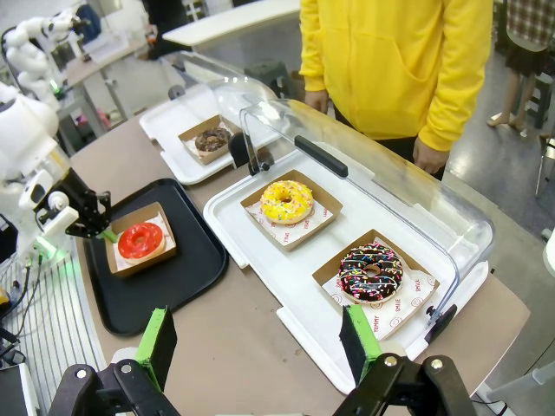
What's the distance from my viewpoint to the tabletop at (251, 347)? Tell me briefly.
The depth of the tabletop at (251, 347) is 45.7 cm.

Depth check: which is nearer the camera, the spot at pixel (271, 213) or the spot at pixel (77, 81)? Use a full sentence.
Of the spot at pixel (271, 213) and the spot at pixel (77, 81), nearest the camera position is the spot at pixel (271, 213).

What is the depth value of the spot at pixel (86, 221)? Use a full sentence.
The distance between the lens and the spot at pixel (86, 221) is 51.6 cm.

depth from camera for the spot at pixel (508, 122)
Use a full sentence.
The distance from the camera to the spot at pixel (508, 122) comes out to 169.4 cm.

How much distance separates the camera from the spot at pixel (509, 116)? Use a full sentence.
From the look of it, the spot at pixel (509, 116) is 165.0 cm from the camera.

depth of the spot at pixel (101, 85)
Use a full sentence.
Looking through the camera, the spot at pixel (101, 85) is about 217.2 cm away.

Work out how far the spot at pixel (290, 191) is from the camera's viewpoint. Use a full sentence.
The distance between the lens and the spot at pixel (290, 191) is 59.4 cm.

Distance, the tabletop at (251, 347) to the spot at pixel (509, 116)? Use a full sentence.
Measured point to point, the tabletop at (251, 347) and the spot at pixel (509, 116) are 222.1 cm apart.

